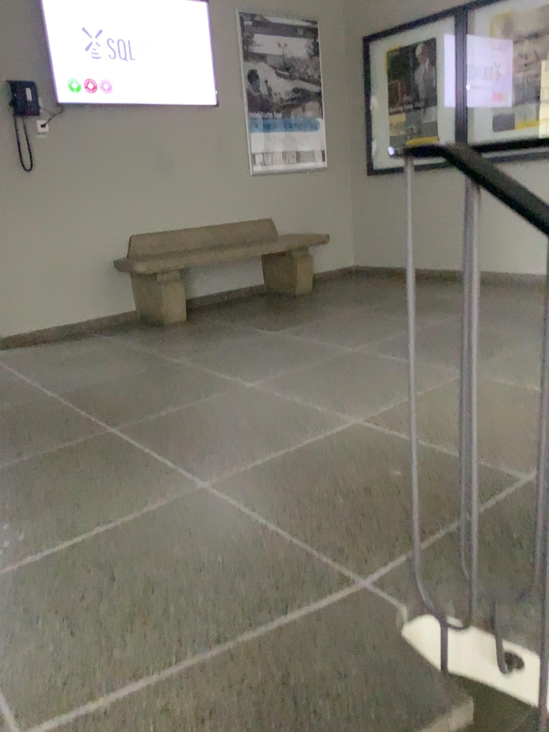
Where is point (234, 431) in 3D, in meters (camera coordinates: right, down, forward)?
(-0.15, 0.28, 2.33)

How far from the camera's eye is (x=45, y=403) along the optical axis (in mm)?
2818

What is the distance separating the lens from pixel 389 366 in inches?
117

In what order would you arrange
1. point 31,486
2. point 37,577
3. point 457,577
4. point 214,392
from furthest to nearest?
point 214,392
point 31,486
point 37,577
point 457,577

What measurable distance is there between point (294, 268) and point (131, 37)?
198cm

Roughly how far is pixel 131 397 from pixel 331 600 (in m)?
1.71

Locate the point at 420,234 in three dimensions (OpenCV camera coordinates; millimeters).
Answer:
(1210, -1016, 4996)

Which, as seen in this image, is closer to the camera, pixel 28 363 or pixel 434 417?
pixel 434 417

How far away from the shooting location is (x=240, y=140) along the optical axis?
4898 millimetres

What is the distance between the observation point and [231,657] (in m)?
1.19

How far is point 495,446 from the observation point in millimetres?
2076

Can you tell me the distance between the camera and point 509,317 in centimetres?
364

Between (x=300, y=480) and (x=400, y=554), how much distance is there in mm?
491

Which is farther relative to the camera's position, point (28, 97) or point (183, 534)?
point (28, 97)

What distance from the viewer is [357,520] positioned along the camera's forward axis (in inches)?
64.5

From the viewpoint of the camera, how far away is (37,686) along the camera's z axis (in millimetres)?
1159

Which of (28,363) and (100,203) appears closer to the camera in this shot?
(28,363)

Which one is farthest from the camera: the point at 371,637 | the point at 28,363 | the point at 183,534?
the point at 28,363

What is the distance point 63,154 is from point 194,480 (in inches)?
116

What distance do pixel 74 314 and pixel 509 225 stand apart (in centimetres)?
322

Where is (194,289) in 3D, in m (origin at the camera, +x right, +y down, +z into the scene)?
(-0.63, -0.55, 4.86)

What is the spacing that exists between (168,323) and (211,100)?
1.79m

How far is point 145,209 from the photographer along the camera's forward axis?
4473 millimetres
